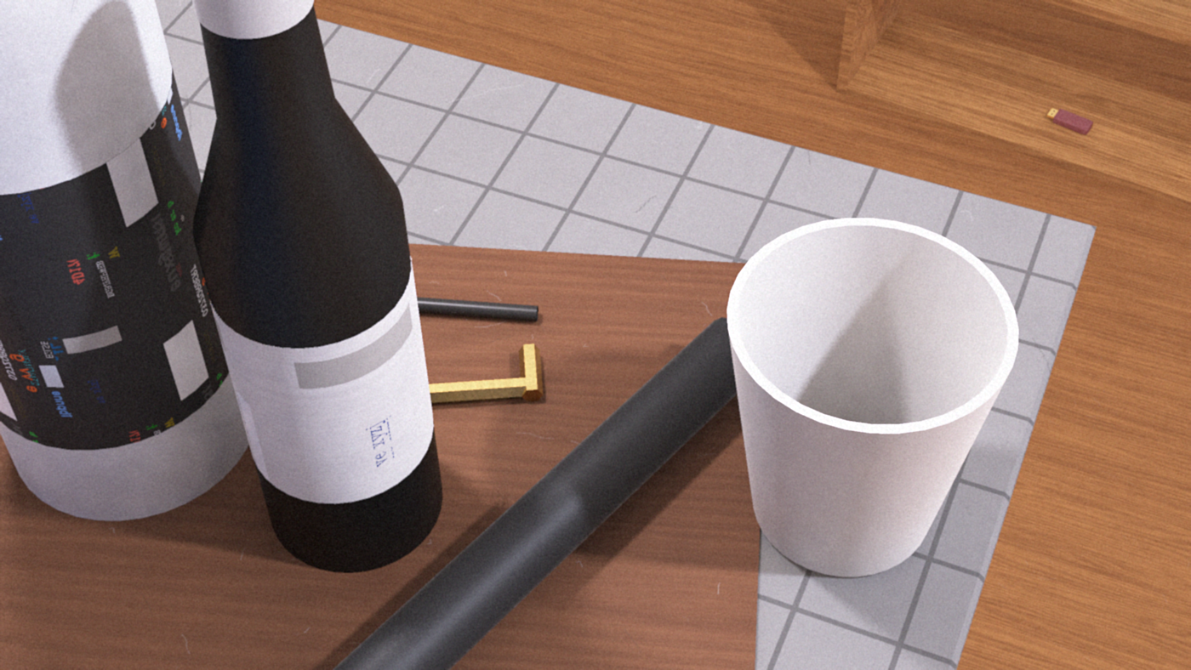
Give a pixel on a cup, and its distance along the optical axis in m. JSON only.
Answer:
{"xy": [867, 361], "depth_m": 0.572}

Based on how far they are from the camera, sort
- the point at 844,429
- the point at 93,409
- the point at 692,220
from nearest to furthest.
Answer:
the point at 844,429
the point at 93,409
the point at 692,220

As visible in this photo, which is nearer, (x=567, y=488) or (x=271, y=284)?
(x=271, y=284)

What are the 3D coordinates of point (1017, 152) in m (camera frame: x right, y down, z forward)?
(0.493, -0.213, 1.957)

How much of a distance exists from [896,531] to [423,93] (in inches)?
12.07

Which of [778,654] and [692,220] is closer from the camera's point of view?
[778,654]

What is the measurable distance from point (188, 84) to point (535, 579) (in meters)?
0.311

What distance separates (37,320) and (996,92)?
1667 millimetres

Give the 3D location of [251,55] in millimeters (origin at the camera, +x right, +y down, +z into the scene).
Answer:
(-85, -69, 416)

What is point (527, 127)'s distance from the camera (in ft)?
2.335

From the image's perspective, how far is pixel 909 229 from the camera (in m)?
0.533

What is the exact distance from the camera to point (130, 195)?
48.4cm

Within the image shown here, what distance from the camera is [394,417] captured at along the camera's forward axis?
51.5 cm

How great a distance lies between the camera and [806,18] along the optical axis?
212.7cm

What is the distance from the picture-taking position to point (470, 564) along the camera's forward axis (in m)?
0.534

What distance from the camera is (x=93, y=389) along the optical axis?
526 mm

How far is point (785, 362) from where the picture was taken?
22.20 inches

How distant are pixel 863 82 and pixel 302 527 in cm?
157.8
